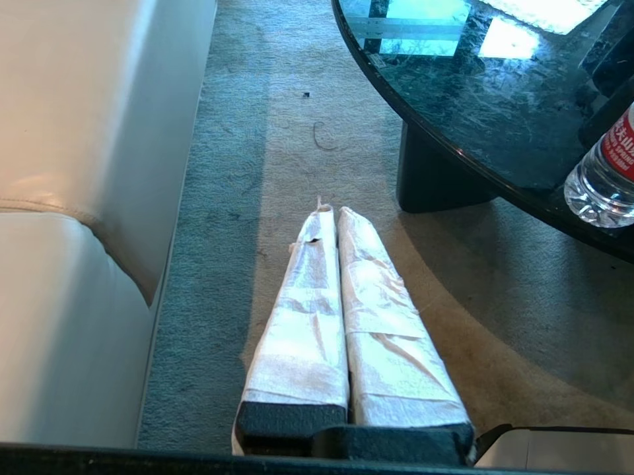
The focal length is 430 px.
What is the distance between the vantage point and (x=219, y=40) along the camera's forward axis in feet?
4.002

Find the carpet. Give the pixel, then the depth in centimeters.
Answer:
[240, 165], 98.4 centimeters

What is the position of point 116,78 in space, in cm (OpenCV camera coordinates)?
(-23.2, -18.4, 48.2)

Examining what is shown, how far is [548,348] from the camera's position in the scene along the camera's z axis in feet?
2.611

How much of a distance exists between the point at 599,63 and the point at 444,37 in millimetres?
175

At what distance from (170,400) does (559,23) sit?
779 millimetres

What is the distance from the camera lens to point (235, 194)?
937mm

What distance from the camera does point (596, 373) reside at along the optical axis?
2.572ft

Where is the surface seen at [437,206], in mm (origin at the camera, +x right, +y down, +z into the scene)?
(253, -64, 922)

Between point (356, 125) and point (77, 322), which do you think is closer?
point (77, 322)

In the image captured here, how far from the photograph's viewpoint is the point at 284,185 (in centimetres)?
95.5

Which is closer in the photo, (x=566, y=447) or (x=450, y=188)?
(x=566, y=447)

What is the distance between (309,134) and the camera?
1039mm

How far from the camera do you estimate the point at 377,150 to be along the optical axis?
1021mm

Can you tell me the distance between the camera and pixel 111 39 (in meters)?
0.505

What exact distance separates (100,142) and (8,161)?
3.49 inches

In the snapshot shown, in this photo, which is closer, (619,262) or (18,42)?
(18,42)

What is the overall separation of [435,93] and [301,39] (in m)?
0.876
